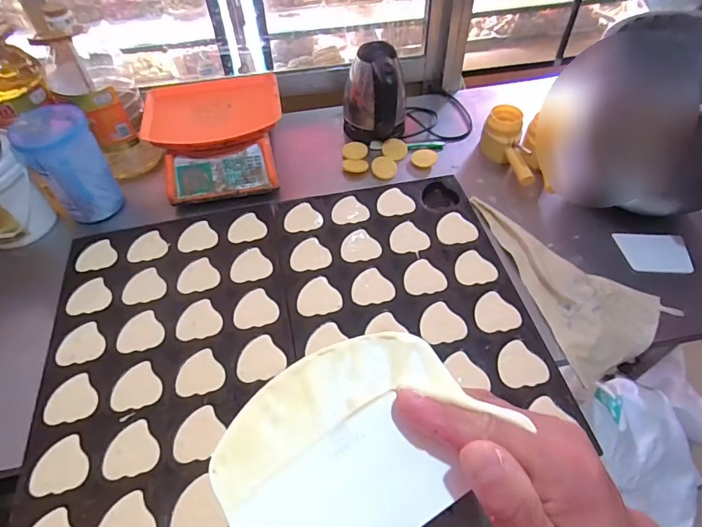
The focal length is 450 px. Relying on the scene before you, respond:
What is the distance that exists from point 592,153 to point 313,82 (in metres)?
0.740

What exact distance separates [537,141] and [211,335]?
808 mm

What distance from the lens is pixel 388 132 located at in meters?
1.015

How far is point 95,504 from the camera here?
1.962 ft

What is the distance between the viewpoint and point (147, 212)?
956 mm

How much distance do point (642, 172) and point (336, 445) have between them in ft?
2.698

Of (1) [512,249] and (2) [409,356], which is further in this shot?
(1) [512,249]

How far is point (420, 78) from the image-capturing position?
1.240 meters

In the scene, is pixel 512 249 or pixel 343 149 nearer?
pixel 512 249

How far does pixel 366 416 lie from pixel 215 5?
5.760 feet

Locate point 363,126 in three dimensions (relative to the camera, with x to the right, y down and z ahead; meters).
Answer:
(0.030, -0.327, 1.064)

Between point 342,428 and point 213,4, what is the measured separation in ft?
5.855

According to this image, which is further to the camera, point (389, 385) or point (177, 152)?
point (177, 152)

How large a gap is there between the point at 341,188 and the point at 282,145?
22.7 cm

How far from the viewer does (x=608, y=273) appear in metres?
0.878

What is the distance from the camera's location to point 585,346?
73.2cm

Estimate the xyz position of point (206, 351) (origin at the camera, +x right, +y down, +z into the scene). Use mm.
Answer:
(-237, 145, 733)

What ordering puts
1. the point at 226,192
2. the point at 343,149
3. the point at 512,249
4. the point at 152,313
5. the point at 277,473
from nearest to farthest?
the point at 277,473 → the point at 152,313 → the point at 512,249 → the point at 226,192 → the point at 343,149

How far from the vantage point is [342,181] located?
100.5 cm

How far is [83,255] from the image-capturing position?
86.7 centimetres

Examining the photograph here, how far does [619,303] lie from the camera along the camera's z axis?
2.524ft

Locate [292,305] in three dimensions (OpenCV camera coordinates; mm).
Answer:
(-102, 73, 779)

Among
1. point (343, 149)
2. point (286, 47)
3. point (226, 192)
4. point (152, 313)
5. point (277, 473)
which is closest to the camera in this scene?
point (277, 473)
